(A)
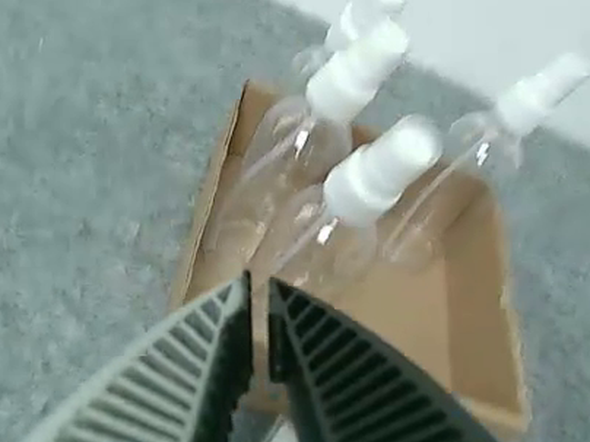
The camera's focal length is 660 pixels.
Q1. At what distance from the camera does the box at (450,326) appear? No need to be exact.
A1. Roughly 41 cm.

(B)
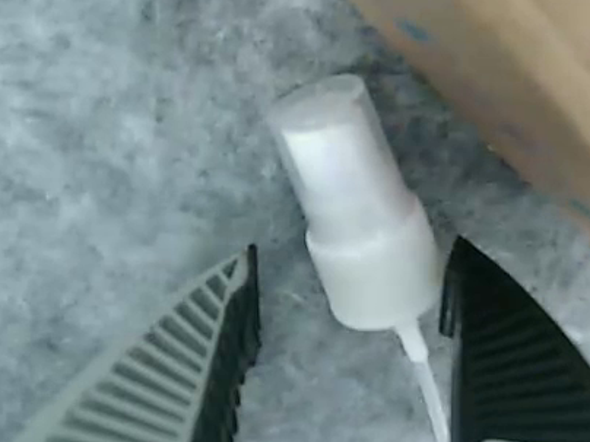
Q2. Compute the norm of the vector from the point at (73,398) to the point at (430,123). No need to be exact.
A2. That's roughly 8 cm.

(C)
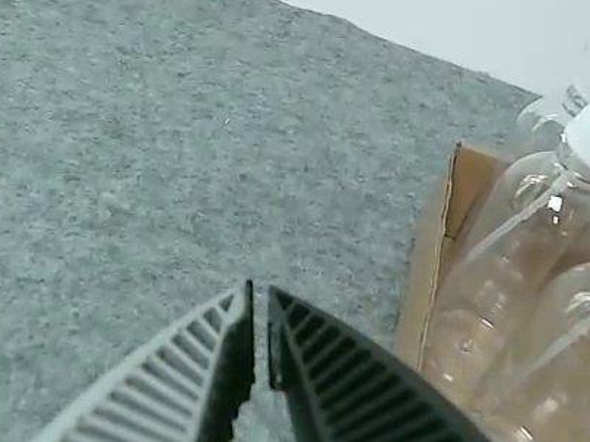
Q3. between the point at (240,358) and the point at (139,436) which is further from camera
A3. The point at (240,358), I'd say.

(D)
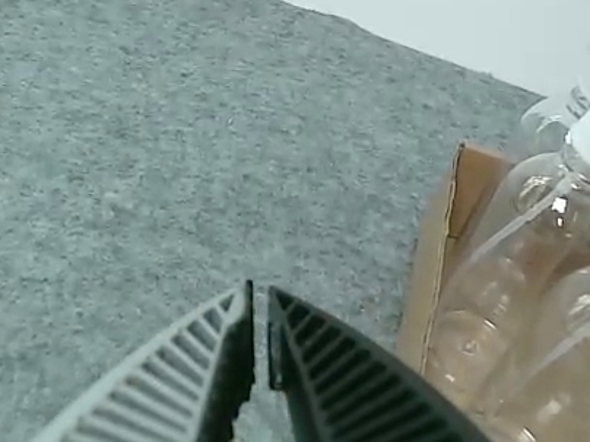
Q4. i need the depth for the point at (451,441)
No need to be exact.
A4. About 9 cm.

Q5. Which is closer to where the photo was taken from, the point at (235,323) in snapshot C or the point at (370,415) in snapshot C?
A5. The closer one is the point at (370,415) in snapshot C.

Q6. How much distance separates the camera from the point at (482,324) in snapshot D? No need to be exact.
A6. 28 cm from the camera.

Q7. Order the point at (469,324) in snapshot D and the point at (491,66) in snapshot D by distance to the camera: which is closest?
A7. Closer: the point at (469,324) in snapshot D

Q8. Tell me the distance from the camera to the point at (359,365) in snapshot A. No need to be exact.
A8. About 10 cm from the camera.

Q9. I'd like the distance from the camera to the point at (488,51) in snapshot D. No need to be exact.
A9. 50 cm.

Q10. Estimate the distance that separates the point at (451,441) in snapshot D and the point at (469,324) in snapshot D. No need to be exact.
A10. ~20 cm

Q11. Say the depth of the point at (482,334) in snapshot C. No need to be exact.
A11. It's roughly 28 cm from the lens.

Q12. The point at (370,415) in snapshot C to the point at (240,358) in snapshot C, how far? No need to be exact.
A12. I get 3 cm.

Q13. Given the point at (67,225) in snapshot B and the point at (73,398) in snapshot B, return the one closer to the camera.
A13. Should be the point at (73,398) in snapshot B.

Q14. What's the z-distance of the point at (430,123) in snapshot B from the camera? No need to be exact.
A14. I'd estimate 13 cm.

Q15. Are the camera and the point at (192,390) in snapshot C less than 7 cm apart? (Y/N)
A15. N

